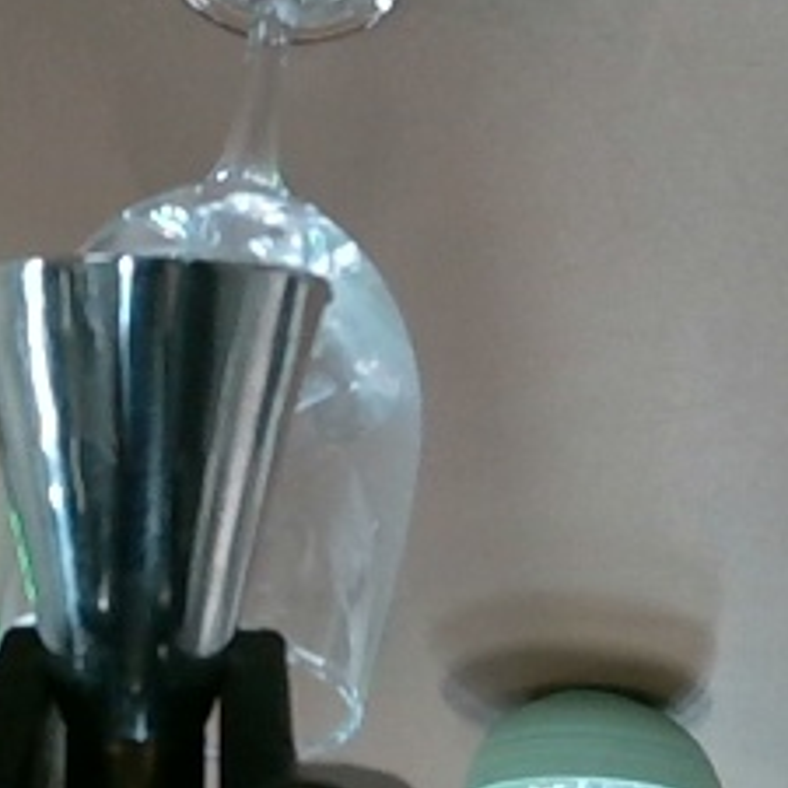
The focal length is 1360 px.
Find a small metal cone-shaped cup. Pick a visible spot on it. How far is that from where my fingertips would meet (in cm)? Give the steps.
Where the fingertips would meet: at (139, 762), depth ≈ 16.4 cm
Small metal cone-shaped cup: at (138, 372), depth ≈ 13.9 cm
Ahead = object depth - fingertip depth = 13.9 - 16.4 = -2.5 cm
Right of the fingertips ≈ 0.2 cm
Down from the fingertips ≈ -5.0 cm
Total distance = sqrt(ahead^2 + right^2 + down^2) = sqrt((-2.5)^2 + 0.2^2 + (-5.0)^2) = 5.6 cm
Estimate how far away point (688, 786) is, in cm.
64.0
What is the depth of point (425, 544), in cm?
58.4
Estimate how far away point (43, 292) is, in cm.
14.0
